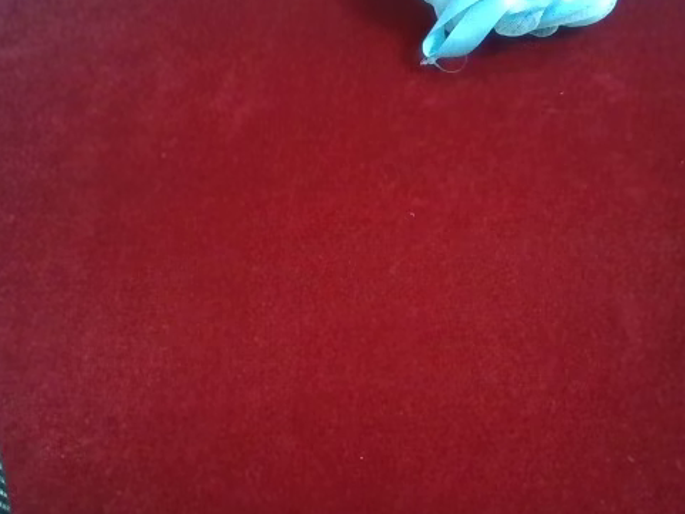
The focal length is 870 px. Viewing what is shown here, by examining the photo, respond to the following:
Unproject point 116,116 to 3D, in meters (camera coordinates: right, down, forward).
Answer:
(-0.127, -0.079, 0.492)

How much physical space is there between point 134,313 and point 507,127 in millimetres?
219

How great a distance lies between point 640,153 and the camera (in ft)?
1.495

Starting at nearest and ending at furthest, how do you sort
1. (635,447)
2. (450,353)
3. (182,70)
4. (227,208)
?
(635,447)
(450,353)
(227,208)
(182,70)

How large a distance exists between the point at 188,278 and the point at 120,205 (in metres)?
0.062

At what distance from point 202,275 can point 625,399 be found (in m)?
0.205

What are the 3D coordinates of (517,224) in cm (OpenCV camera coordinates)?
(8.7, -1.6, 43.4)

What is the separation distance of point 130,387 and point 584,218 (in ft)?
0.767

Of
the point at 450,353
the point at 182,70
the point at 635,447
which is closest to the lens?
the point at 635,447

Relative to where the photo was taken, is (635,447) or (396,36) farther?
(396,36)

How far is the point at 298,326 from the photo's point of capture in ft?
1.337

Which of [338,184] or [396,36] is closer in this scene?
[338,184]

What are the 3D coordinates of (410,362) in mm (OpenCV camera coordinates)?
(31, 48, 394)

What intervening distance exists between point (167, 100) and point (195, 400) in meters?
0.191

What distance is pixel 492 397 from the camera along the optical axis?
38.1cm

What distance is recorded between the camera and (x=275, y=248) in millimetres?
434

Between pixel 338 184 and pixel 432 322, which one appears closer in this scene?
pixel 432 322

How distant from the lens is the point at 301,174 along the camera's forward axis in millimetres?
461

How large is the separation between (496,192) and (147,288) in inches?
7.16

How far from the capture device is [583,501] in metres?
0.353

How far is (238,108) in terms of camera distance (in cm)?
49.1

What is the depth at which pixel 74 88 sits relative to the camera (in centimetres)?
50.6

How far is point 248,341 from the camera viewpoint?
40.5 cm
